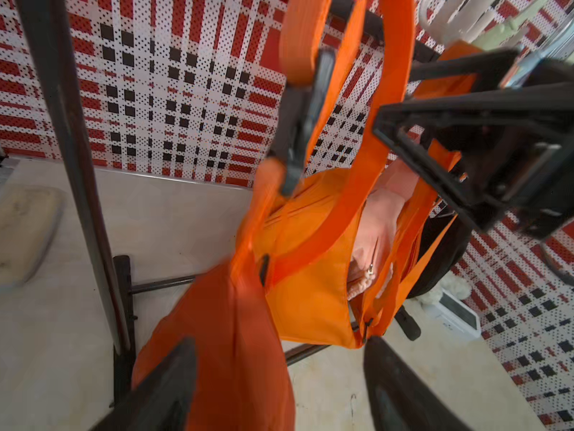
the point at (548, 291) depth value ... 24.6 inches.
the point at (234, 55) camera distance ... 19.2 inches.
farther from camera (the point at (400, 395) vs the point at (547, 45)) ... The point at (547, 45).
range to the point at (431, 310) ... 25.6 inches.
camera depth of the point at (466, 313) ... 25.6 inches.
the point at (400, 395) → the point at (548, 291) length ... 33.3 inches.
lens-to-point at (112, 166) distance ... 23.1 inches.
